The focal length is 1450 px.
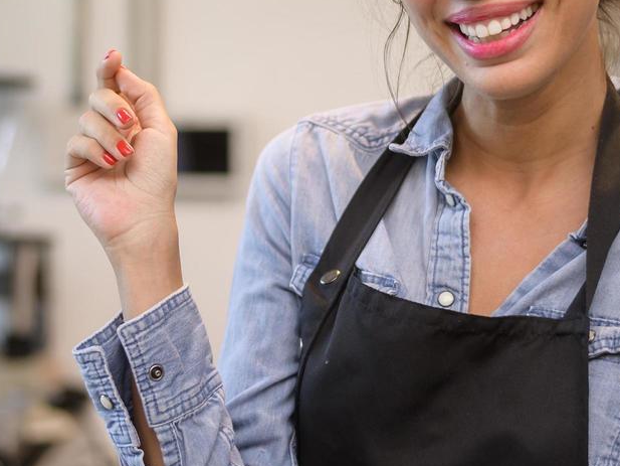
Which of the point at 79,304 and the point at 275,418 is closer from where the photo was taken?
the point at 275,418

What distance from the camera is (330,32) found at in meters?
3.16

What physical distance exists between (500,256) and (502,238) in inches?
0.7

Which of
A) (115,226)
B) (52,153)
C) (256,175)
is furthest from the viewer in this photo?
(52,153)

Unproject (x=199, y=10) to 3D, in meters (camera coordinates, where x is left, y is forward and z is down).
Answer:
(0.24, 3.17, -0.49)

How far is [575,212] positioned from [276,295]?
0.29 meters

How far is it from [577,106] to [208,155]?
1.89 metres

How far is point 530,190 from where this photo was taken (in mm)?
1362

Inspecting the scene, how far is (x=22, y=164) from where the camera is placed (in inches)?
127

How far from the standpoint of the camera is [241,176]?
3.20 m

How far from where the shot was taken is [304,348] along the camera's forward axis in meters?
1.34

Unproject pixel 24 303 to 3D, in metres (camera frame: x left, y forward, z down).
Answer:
(0.59, 3.02, 0.15)

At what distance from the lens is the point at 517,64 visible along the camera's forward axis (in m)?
1.22

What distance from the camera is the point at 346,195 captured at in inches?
54.4

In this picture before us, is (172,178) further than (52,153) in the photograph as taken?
No

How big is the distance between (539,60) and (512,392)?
287 millimetres

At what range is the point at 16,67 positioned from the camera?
126 inches

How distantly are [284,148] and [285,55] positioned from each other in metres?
1.78

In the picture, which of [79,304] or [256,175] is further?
[79,304]

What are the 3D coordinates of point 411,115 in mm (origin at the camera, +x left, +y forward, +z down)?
(-101, 1438, -117)

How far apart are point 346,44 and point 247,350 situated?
6.22 ft

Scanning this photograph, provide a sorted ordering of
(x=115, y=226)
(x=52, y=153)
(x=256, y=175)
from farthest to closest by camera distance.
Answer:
(x=52, y=153), (x=256, y=175), (x=115, y=226)

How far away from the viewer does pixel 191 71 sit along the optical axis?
3.18 metres
